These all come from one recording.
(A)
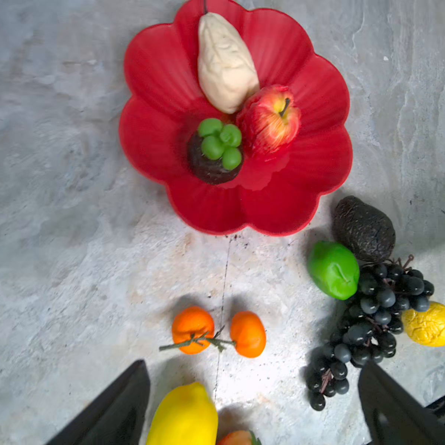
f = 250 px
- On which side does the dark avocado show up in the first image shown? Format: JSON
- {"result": "right"}
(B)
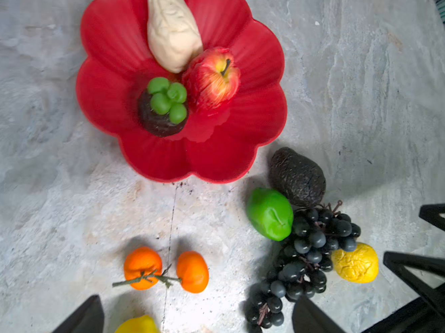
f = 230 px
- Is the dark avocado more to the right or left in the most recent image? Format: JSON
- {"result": "right"}
